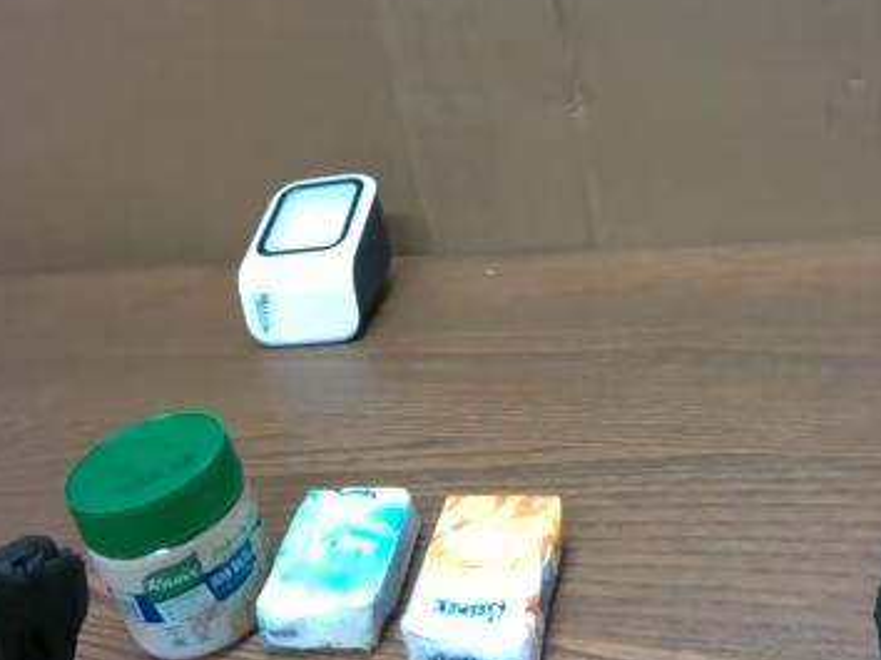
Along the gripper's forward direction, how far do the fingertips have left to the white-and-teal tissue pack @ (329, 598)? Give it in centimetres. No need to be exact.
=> Around 17 centimetres forward.
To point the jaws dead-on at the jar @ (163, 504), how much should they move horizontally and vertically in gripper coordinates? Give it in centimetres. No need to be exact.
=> It's 13 centimetres left and 13 centimetres down in the gripper's frame.
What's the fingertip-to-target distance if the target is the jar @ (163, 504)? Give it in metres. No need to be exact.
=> Around 0.25 metres, I'd say.
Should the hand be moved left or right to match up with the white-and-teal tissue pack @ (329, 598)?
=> For the white-and-teal tissue pack @ (329, 598), it's left.
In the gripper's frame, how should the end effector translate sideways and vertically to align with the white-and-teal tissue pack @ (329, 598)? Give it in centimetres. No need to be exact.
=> It's 7 centimetres left and 18 centimetres down.
